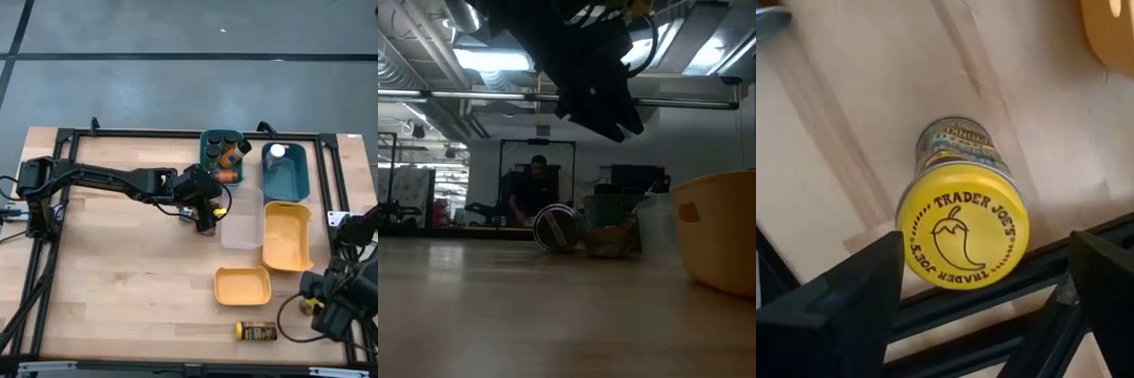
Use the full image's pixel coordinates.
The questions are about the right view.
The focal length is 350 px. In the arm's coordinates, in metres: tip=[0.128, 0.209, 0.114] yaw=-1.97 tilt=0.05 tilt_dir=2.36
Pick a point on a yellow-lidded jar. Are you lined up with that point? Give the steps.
Yellow-lidded jar: pixel (962, 227)
Where the gripper would land: (990, 237)
Error right in the image: about -0.010 m
Error up in the image: about 0.003 m
Image right, in the arm's axes = (cos(yaw), sin(yaw)) = (cos(-1.97), sin(-1.97)) = (-0.389, -0.921)
Image up, in the arm's axes = (-sin(yaw), cos(yaw)) = (0.921, -0.389)
Move = error right * image right + error up * image up = -0.010 * (-0.389, -0.921) + 0.003 * (0.921, -0.389) = (0.007, 0.008) m
Goal = tip + move = (0.128, 0.209) + (0.007, 0.008) = (0.135, 0.217) m
Distance to move = sqrt(0.007^2 + 0.008^2) = 0.011 m
Lined up (within 0.02 m)? 0.011 < 0.02, so yes
